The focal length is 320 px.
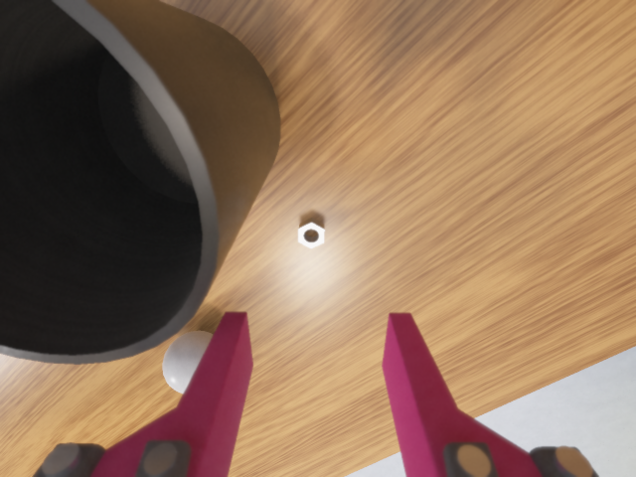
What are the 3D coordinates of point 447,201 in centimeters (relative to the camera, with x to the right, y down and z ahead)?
(6.5, -1.9, 15.8)

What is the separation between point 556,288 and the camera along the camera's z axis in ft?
0.600

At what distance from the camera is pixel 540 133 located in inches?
5.62

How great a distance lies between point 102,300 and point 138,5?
75mm

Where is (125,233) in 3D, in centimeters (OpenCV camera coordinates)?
(-7.3, -0.2, 12.1)

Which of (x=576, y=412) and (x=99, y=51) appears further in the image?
(x=576, y=412)

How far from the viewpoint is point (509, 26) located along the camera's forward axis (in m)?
0.124

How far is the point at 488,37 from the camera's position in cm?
12.6

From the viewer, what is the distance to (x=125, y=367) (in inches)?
8.63

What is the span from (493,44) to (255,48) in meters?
0.095

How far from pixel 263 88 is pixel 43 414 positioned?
301mm

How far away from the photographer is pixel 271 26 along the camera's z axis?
0.125 m

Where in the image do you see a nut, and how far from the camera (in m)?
[311, 239], 0.166 m

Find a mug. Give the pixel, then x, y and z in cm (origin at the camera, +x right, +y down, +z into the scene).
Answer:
[120, 171], at (-8.9, -3.0, 14.4)

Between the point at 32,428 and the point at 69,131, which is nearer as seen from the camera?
the point at 69,131

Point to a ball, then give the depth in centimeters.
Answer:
[184,358], 17.4 centimeters

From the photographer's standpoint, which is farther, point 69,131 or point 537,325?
point 537,325

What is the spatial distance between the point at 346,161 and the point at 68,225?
0.111 meters

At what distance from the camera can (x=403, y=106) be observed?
13.8cm

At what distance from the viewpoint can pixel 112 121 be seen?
13.9 cm
